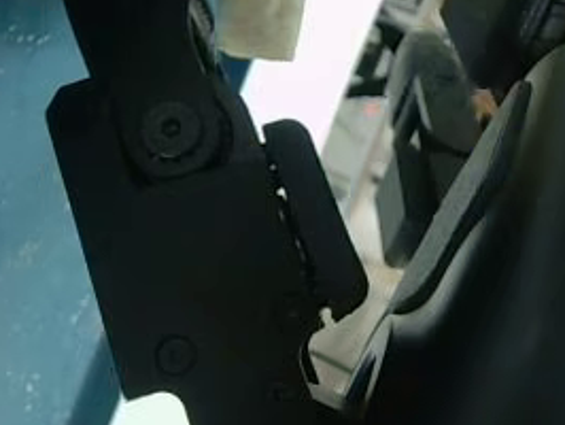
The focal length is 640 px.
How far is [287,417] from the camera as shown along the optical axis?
0.232 feet

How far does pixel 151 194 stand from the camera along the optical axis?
0.07 meters

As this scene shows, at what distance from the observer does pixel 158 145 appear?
0.245 feet

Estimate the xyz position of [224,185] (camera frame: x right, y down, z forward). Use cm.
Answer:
(-0.7, -0.3, 7.5)

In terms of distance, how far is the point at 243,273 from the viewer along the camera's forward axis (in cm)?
7.3

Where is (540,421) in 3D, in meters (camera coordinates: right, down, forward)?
(0.022, 0.018, 0.053)

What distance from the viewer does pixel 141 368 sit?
0.07 metres

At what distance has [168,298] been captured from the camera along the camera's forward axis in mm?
73

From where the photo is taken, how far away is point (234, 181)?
7.5 centimetres

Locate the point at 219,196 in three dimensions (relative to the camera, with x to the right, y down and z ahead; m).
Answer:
(-0.007, -0.002, 0.075)

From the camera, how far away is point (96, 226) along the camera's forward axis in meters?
0.07

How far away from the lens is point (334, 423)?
0.07m
